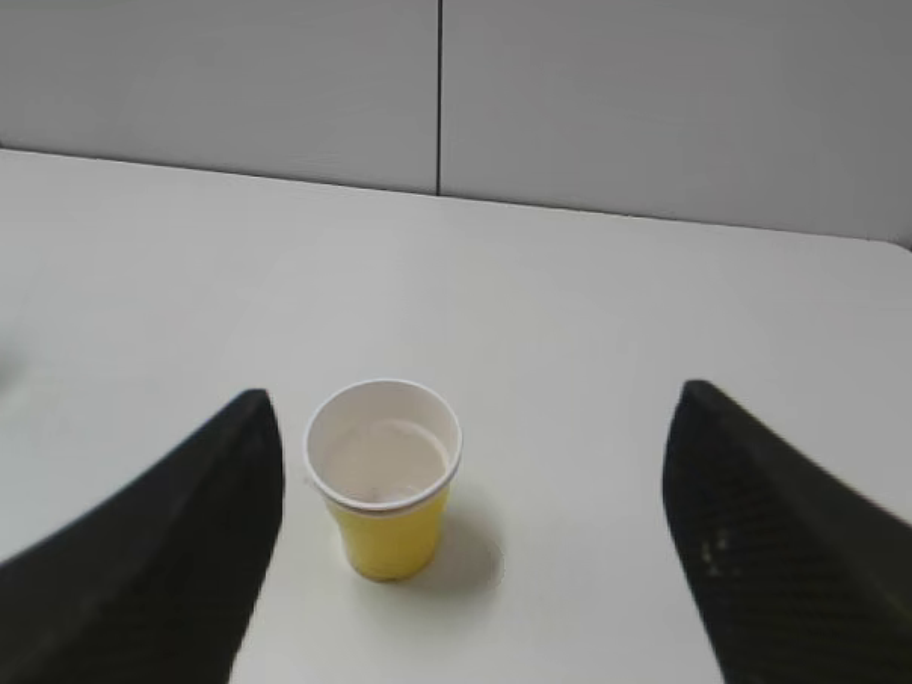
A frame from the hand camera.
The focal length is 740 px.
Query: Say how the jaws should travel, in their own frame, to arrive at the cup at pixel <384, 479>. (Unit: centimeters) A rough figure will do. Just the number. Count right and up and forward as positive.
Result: -5, -18, +21
